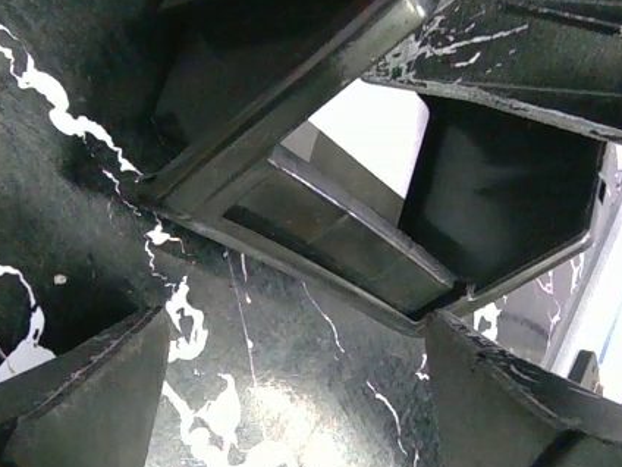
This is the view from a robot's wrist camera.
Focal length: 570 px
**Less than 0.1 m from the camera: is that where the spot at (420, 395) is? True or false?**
False.

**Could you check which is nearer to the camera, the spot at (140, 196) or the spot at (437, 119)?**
The spot at (140, 196).

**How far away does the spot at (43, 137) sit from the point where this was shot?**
Roughly 0.126 m.

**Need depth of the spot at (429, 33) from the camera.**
Roughly 0.128 m.

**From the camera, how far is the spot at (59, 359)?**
Roughly 0.102 m.

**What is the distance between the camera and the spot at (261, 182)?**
Roughly 0.120 m.

